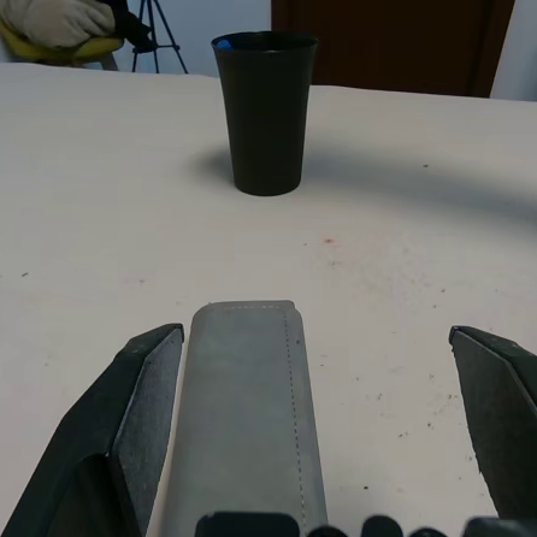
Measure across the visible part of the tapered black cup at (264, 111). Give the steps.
Physical size ≈ 13.2 cm
Endpoints: (264, 31), (264, 195)
Apparent size = 195 − 31 = 164 px
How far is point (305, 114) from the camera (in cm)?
37.6
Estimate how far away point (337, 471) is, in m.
0.20
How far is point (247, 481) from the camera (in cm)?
17.0
